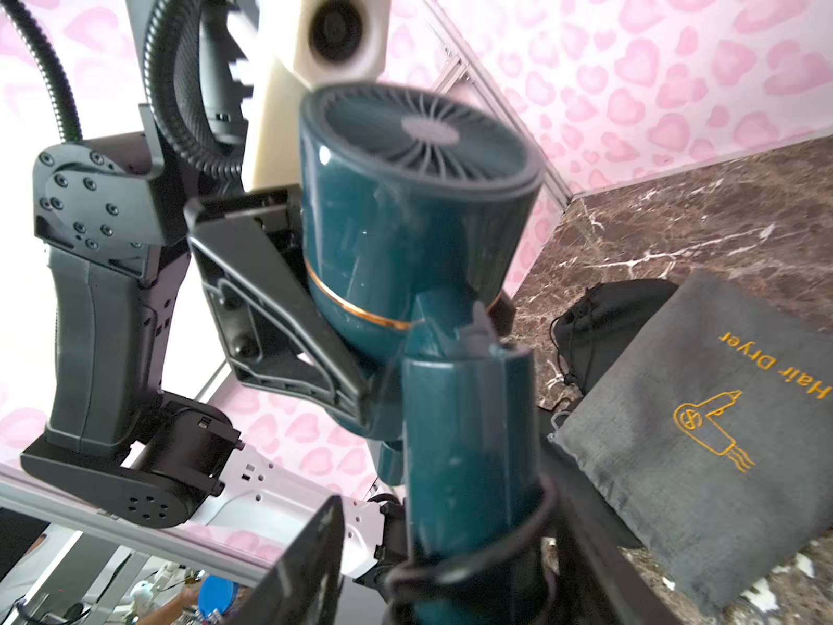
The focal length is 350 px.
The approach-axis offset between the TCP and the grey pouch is 18.6 centimeters.
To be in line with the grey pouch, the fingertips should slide 27.1 centimeters right.
